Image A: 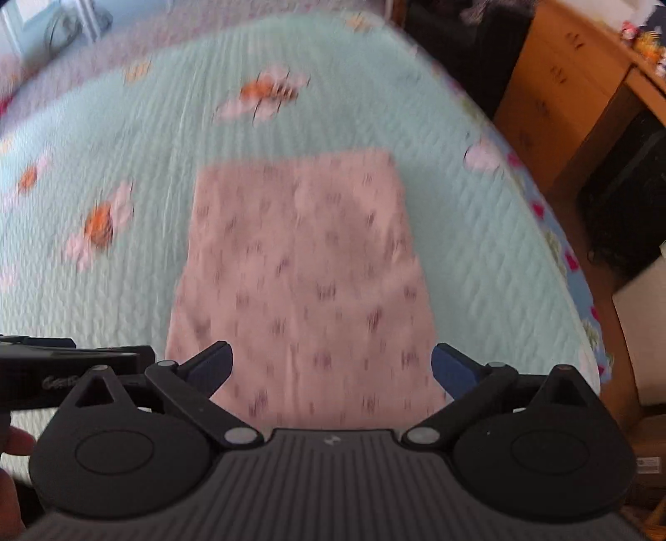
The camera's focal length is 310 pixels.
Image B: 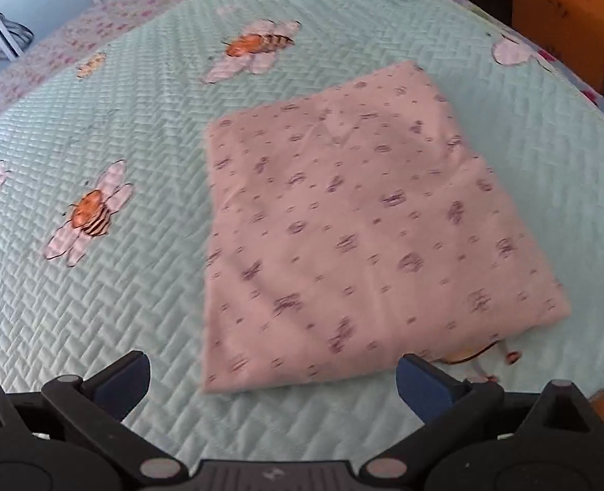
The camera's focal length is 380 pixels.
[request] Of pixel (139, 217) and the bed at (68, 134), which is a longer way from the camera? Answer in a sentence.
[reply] In terms of distance to the camera, between pixel (139, 217) and the bed at (68, 134) the larger belongs to the bed at (68, 134).
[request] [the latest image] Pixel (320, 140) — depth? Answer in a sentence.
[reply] In camera coordinates, pixel (320, 140) has a depth of 337 mm.
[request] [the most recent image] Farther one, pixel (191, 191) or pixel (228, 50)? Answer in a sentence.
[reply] Comparing how far pixel (191, 191) and pixel (228, 50) are from the camera, the farther is pixel (228, 50).
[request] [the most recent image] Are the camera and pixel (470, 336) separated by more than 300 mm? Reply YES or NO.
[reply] NO.
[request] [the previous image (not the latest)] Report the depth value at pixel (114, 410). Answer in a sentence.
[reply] The camera sees pixel (114, 410) at a depth of 56 mm.
